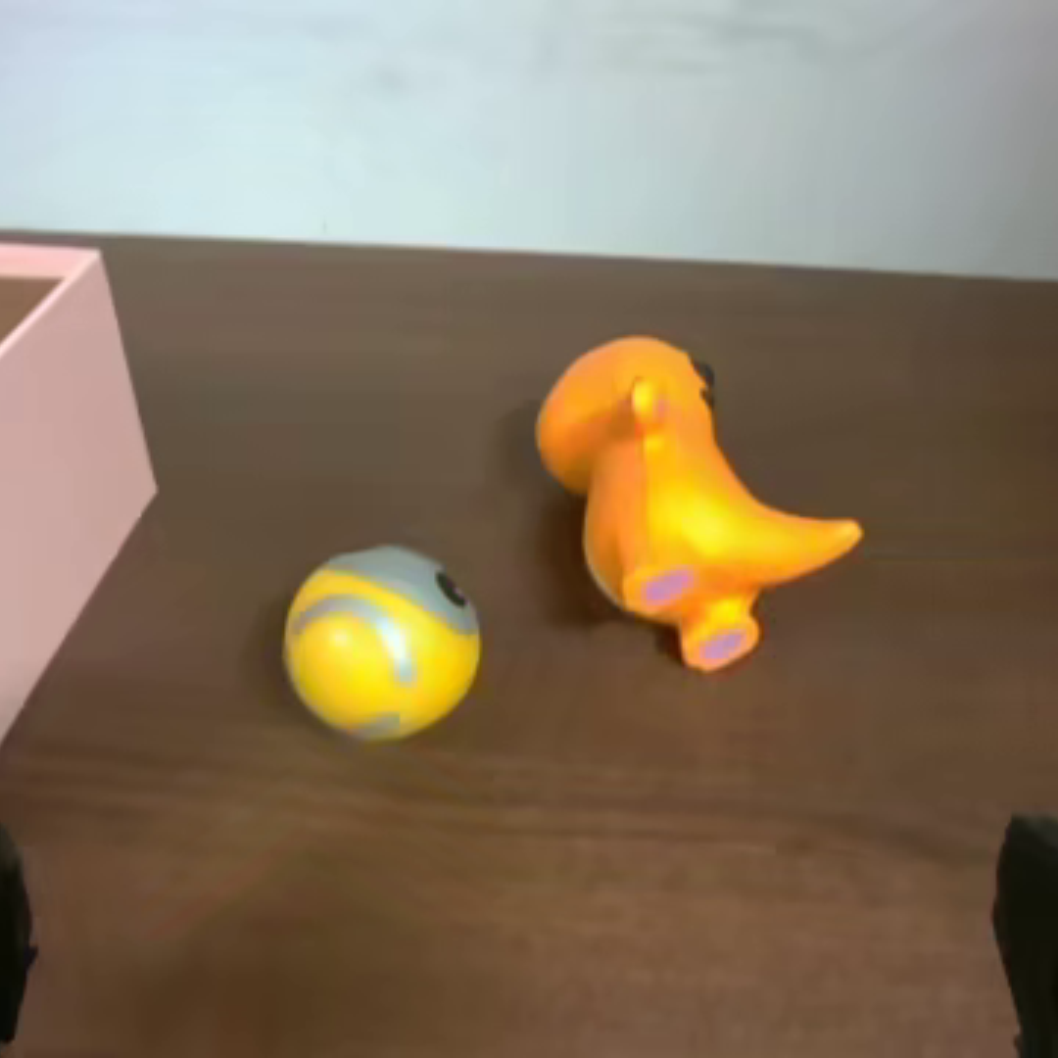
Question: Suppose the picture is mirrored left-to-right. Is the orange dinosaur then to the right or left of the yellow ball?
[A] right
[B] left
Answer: B

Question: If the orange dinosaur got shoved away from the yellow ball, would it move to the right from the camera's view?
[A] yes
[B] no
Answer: A

